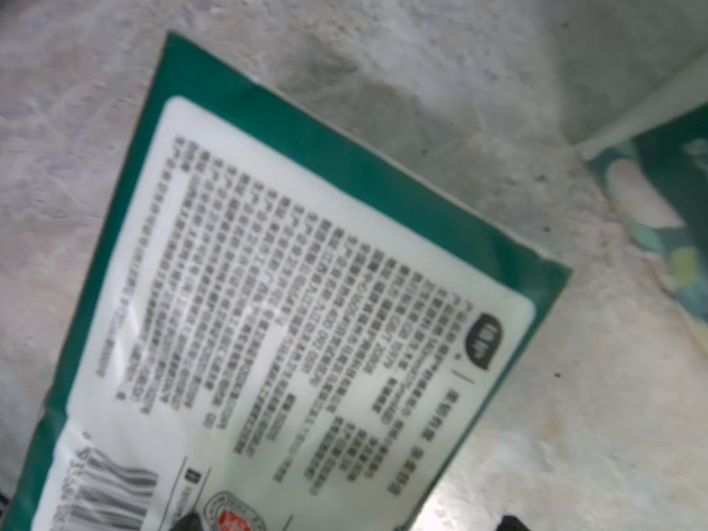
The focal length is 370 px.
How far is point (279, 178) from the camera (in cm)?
7.8
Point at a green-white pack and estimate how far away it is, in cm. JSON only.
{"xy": [287, 322], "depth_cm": 8.3}
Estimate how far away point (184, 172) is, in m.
0.079
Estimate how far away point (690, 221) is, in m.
0.091
